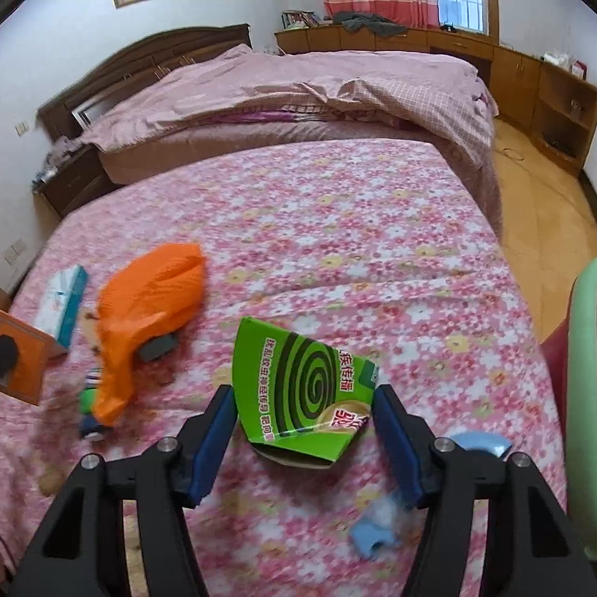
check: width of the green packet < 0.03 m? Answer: no
